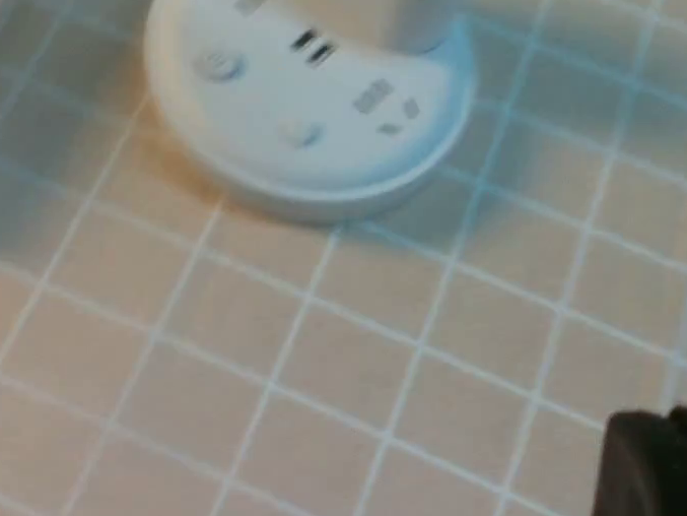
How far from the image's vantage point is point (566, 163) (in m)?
0.406

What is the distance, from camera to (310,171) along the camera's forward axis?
35.4 cm

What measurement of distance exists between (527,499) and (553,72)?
0.190 metres

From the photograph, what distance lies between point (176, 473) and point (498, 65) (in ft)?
0.745

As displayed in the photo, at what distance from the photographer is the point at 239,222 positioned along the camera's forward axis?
37.4 cm

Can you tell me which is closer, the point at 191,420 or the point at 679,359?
the point at 191,420

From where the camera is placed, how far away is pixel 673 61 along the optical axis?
43.2cm

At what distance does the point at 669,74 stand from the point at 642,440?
0.354 meters

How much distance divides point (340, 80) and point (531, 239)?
105 millimetres

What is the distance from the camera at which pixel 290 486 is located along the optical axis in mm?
344

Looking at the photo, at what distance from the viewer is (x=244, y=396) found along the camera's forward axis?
0.352m

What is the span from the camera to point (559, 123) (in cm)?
41.2

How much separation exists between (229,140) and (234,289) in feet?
0.195

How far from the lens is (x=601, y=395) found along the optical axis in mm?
373

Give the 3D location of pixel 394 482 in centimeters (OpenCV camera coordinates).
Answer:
(1.9, 8.5, 35.0)

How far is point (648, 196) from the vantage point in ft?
1.332

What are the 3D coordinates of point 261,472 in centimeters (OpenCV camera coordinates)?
(-3.1, 8.0, 34.4)

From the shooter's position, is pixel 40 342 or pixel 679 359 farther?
pixel 679 359

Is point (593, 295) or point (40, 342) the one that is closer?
point (40, 342)

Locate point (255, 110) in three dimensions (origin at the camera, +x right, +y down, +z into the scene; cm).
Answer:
(-3.5, -5.8, 35.9)

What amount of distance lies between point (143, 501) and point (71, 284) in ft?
0.287
